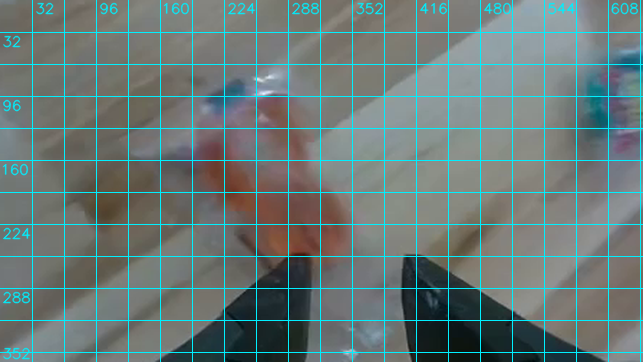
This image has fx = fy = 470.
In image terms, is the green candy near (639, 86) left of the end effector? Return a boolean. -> false
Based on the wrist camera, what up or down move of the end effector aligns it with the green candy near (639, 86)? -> 4.0 cm up
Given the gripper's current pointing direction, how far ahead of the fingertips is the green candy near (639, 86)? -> 4.1 cm
